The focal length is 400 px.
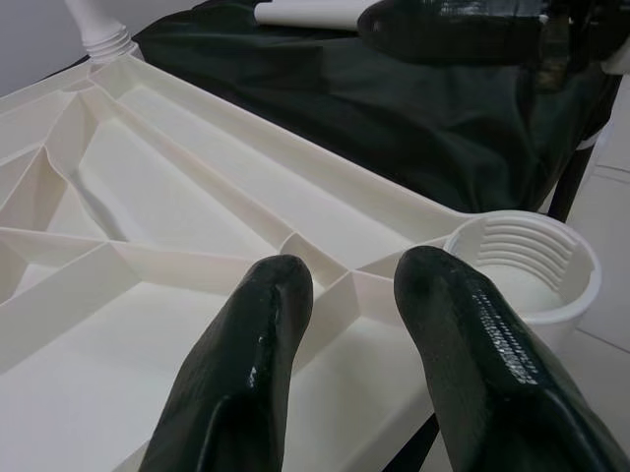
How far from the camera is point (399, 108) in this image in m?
0.294

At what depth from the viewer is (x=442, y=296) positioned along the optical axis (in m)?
0.077

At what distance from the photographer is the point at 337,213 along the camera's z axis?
220mm

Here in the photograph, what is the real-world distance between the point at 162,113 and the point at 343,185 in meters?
0.221

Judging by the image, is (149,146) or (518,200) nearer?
(518,200)

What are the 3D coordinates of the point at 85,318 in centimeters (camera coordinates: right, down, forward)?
(-11.4, 4.0, 19.4)

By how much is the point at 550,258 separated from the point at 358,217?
0.312ft

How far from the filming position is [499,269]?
0.174 metres

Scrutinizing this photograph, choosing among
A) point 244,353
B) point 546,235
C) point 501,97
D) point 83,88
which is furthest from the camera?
point 83,88

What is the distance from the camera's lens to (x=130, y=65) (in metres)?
0.432

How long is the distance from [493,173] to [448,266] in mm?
166

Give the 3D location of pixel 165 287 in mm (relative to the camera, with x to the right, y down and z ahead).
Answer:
(-76, 26, 198)

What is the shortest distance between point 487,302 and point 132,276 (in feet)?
0.610

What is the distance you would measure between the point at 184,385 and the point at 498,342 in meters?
0.049

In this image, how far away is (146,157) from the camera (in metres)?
0.310

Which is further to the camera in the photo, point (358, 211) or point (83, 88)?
point (83, 88)

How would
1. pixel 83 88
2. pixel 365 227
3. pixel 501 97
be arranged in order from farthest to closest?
1. pixel 83 88
2. pixel 501 97
3. pixel 365 227

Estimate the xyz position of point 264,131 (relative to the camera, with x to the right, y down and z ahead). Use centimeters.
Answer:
(-3.6, -6.9, 26.5)

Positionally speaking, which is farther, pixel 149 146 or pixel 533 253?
pixel 149 146

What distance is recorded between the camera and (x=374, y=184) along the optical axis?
208 millimetres

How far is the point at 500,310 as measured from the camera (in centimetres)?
6.6

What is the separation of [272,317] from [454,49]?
0.151m

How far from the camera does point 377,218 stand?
21.3 centimetres
